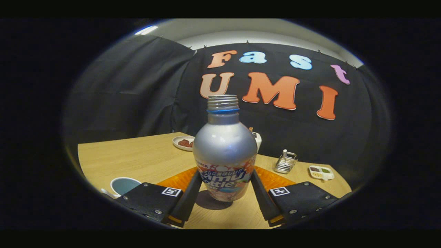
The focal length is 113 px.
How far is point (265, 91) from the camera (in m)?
0.69
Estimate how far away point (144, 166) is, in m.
0.31
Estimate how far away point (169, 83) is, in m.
0.88
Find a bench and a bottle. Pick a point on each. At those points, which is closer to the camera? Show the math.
Bench: pixel (137, 154), depth ≈ 36.3 cm
Bottle: pixel (225, 151), depth ≈ 9.3 cm
Compare the depths: 9.3 < 36.3
Closer to the camera: bottle
